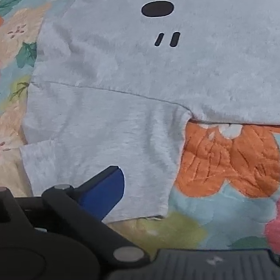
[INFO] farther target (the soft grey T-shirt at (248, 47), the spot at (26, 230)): The soft grey T-shirt at (248, 47).
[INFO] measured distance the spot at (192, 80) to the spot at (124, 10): 7.8 inches.
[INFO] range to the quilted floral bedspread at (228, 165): 10.8 inches.
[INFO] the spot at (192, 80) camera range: 13.4 inches.
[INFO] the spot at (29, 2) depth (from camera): 21.6 inches.
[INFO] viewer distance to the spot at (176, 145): 11.8 inches.
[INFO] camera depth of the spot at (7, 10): 21.9 inches.
